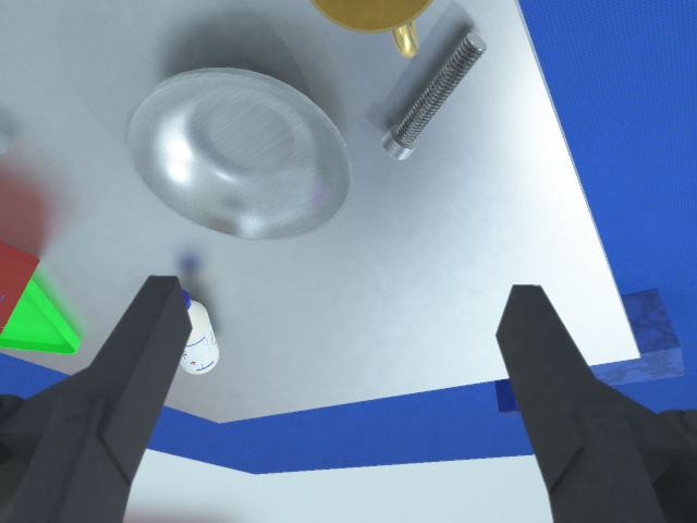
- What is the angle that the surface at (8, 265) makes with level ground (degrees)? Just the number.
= 90
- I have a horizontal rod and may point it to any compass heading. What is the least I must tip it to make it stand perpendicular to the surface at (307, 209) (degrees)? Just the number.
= 35
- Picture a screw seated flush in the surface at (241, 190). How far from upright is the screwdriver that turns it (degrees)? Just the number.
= 35
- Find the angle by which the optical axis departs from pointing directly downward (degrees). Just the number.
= 56
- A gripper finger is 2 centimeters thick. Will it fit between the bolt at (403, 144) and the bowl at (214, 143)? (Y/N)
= Y
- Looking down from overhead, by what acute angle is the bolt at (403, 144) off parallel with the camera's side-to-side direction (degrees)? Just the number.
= 64
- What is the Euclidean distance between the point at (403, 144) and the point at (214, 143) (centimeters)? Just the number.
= 16
